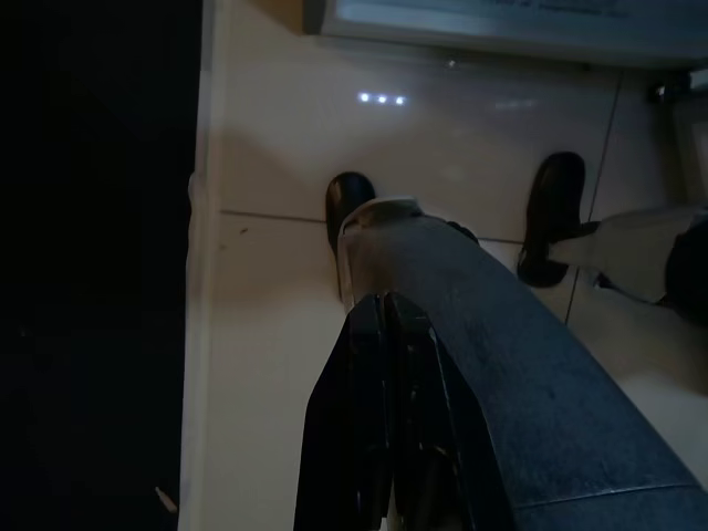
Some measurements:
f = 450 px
Pixel column 207, row 413 sits 25.0 inches from the camera.
Pixel column 229, row 239 sits 23.3 inches from the camera.
Pixel column 221, row 230 sits 23.2 inches from the camera.
Pixel column 579, row 211 sits 24.8 inches from the camera.
